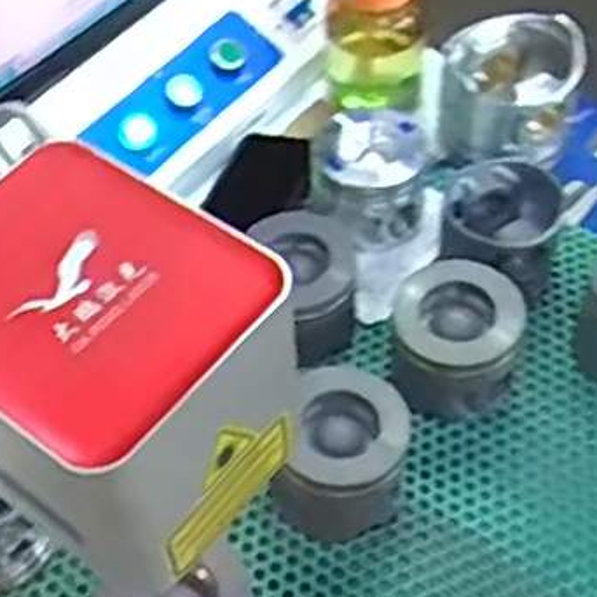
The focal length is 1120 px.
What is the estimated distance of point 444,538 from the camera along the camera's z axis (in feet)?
2.481

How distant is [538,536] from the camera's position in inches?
29.82

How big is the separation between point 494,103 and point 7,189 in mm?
614

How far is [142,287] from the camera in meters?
0.377

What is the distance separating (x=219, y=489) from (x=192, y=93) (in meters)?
0.665

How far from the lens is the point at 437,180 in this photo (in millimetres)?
975

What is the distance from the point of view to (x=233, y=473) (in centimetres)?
40.0

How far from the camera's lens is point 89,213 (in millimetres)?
392

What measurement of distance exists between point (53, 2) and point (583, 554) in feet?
1.628

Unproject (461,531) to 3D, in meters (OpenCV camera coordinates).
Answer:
(0.110, 0.157, 0.759)

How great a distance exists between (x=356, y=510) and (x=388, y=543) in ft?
0.102

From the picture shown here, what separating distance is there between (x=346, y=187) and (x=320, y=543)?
279 millimetres

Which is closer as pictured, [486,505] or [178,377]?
[178,377]

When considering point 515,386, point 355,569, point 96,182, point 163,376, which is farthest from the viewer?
point 515,386

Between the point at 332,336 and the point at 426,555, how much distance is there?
179 mm

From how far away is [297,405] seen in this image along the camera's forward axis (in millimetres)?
723

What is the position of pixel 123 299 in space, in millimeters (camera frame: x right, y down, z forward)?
(-59, 0, 374)

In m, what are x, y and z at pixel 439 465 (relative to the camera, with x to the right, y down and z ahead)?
(0.099, 0.117, 0.791)

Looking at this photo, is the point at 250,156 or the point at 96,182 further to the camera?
the point at 250,156

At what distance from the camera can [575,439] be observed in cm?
81.0

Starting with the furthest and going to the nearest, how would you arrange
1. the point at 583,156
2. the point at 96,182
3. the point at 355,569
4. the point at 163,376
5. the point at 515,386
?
1. the point at 583,156
2. the point at 515,386
3. the point at 355,569
4. the point at 96,182
5. the point at 163,376

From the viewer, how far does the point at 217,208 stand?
101.2 centimetres

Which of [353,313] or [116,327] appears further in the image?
[353,313]
